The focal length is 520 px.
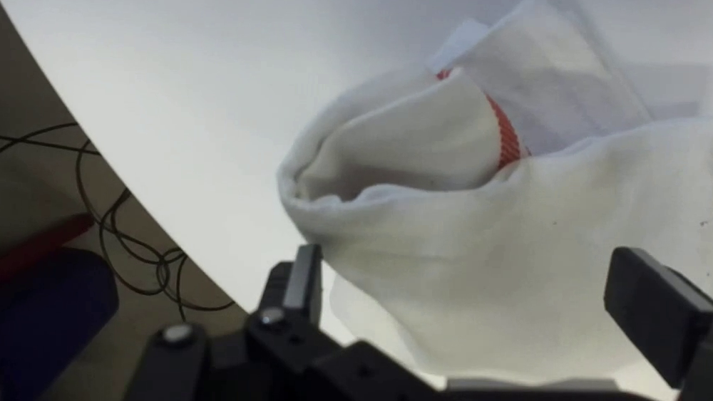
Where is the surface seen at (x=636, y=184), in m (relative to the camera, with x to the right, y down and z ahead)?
(0.102, -0.006, 0.189)

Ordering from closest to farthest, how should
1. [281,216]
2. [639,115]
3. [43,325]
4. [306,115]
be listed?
[639,115] < [306,115] < [281,216] < [43,325]

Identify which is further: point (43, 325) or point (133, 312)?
point (133, 312)

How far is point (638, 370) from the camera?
23.4 centimetres

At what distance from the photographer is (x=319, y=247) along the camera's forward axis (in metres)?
0.152

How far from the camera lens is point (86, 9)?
24.0 cm

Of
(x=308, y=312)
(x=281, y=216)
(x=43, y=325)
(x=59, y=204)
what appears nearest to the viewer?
(x=308, y=312)

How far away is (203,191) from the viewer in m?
0.264

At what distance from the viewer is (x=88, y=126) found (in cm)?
26.6

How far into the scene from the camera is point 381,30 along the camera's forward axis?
0.703ft

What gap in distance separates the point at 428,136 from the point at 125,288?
1340 mm

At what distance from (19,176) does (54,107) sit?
0.745 ft

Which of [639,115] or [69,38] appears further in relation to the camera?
[69,38]

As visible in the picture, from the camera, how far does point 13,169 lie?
4.154 ft

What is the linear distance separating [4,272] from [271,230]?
3.510 feet

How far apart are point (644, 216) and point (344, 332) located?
0.511 ft

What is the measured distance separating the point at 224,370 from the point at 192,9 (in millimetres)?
175

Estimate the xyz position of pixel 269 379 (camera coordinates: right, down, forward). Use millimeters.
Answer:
(-19, 39, 112)

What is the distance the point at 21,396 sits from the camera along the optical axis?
1001mm

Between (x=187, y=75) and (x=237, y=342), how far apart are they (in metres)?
0.163

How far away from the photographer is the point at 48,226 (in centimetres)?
129.8

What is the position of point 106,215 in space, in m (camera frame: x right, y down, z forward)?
(-0.597, 0.036, 1.258)

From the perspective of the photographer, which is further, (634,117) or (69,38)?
(69,38)
